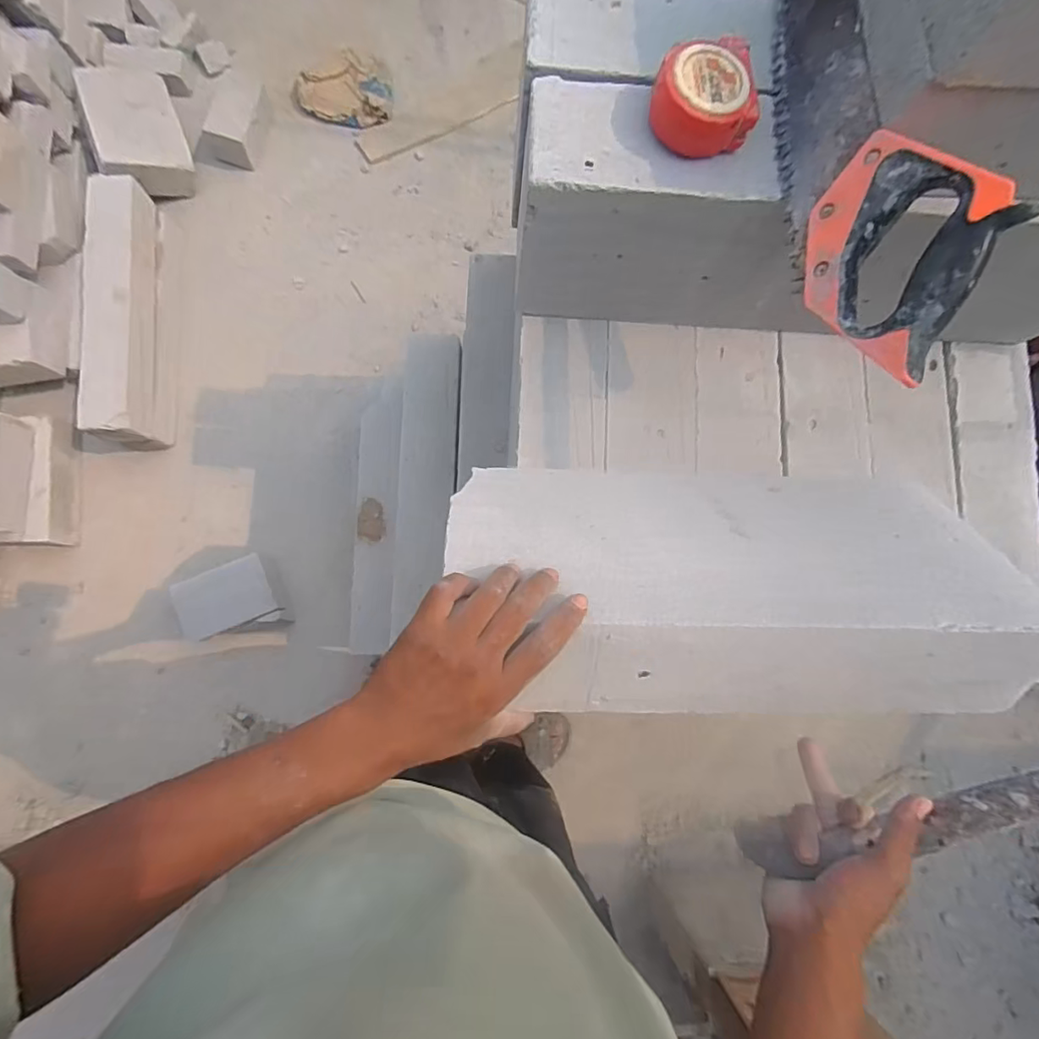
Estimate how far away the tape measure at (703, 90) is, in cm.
42.5
